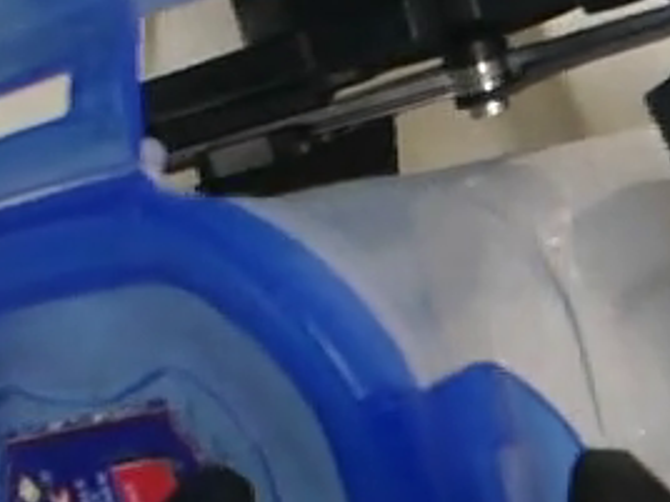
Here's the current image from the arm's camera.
the camera and the surface at (281, 265) less than 20 centimetres apart?
=> yes
The surface at (386, 355) is how far from the camera? I need it in cm.
=> 11.2
Please verify whether the lens is less than 20 centimetres from the surface at (376, 478).
=> yes
Guess how far the surface at (291, 295) is from the lens. I need it in cm.
=> 11.3
Estimate, in the real 3D scene, the distance from the surface at (108, 265) to the surface at (391, 13). I need it in cm.
=> 5.6
Based on this photo, what's the distance between the surface at (376, 478) and the surface at (291, 295)? I need it in cm.
=> 1.8
From the camera, how far is the surface at (108, 265)? I need it in cm.
=> 12.3
Between the surface at (13, 238) and the surface at (281, 265), what's the distance? I need it in cm.
=> 3.2
